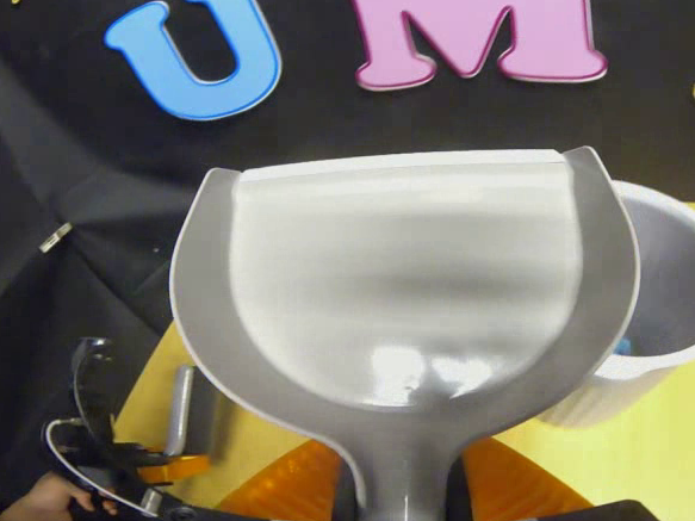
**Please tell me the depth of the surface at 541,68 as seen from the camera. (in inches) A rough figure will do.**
15 in

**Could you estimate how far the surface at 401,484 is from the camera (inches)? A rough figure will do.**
4 in

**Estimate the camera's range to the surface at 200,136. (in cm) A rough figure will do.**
57 cm

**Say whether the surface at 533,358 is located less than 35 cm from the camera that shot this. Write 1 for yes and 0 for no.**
1

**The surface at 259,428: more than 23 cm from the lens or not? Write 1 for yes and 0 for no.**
1

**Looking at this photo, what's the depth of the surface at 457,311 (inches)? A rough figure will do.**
6 in

